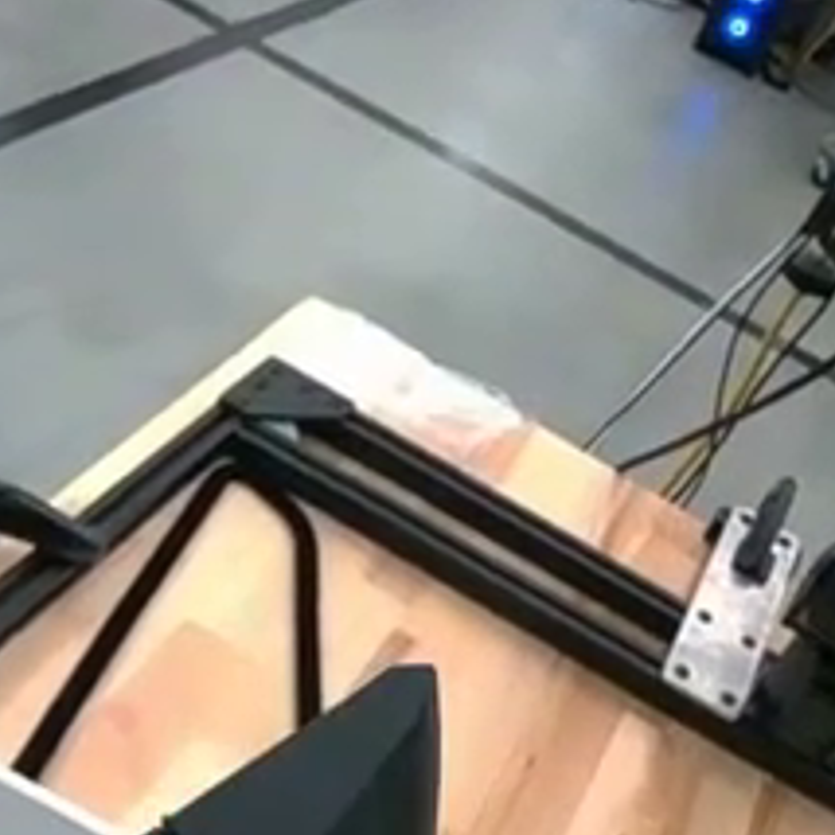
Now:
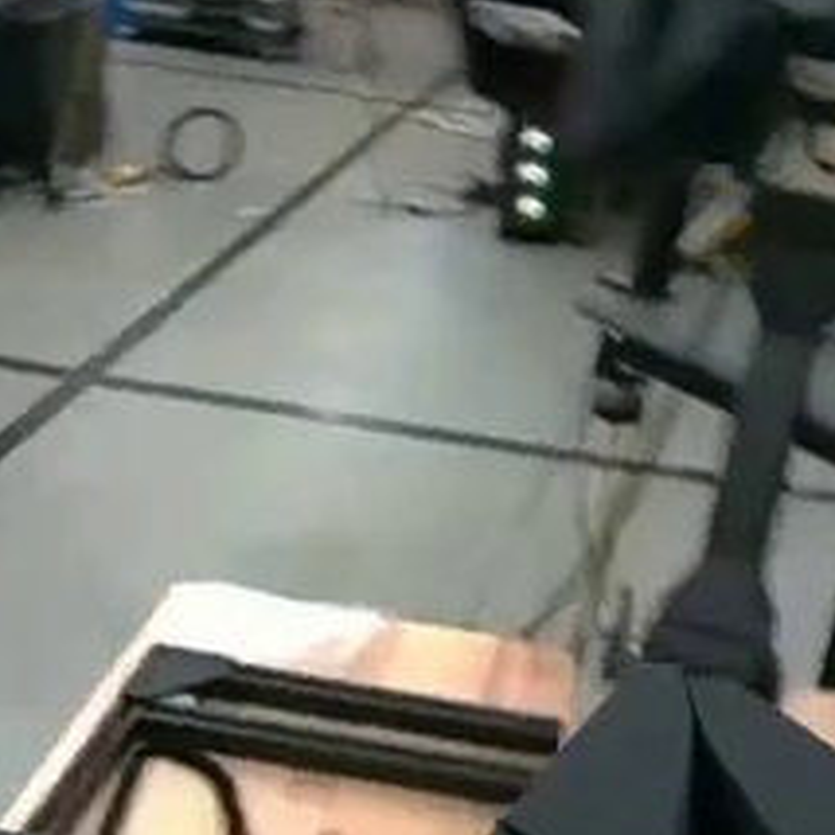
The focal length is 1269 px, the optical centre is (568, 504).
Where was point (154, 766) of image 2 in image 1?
[235, 492]
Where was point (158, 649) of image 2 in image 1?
[272, 363]
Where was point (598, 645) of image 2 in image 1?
[737, 529]
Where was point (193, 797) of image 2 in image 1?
[268, 542]
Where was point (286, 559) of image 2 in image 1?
[383, 295]
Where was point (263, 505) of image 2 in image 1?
[377, 231]
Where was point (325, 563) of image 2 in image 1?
[420, 313]
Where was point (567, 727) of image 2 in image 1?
[681, 609]
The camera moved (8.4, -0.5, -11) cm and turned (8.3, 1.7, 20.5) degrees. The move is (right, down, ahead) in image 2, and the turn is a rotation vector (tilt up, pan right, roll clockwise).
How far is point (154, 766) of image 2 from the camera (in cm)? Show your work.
In image 1: (235, 492)
Lens distortion: small
Corrected for the turn = (235, 492) rotated by (-8.3, -1.7, -20.5) degrees = (240, 801)
Disparity in x = 240 - 154 = 86 px
Pixels from centre = 240 - 568 = -328 px
Depth = (focal length * move right - pixels from centre * move ahead) / disparity = (1269 * 8.4 - (-328) * (-11)) / 86 = (10659.6 - 3608) / 86 = 7051.6 / 86 = 82.0 cm
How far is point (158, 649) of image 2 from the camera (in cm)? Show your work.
In image 1: (272, 363)
Lens distortion: small
Corrected for the turn = (272, 363) rotated by (-8.3, -1.7, -20.5) degrees = (234, 663)
Disparity in x = 234 - 158 = 76 px
Pixels from centre = 234 - 568 = -334 px
Depth = (focal length * move right - pixels from centre * move ahead) / disparity = (1269 * 8.4 - (-334) * (-11)) / 76 = (10659.6 - 3674) / 76 = 6985.6 / 76 = 91.9 cm
